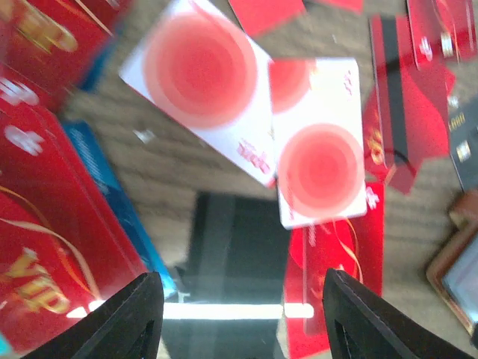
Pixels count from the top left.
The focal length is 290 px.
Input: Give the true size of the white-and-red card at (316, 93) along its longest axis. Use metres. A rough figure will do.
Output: 0.09 metres
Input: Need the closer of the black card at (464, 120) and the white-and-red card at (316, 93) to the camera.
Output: the white-and-red card
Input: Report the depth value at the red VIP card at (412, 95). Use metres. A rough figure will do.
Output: 0.18 metres
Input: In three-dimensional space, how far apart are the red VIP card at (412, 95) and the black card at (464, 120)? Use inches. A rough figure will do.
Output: 2 inches
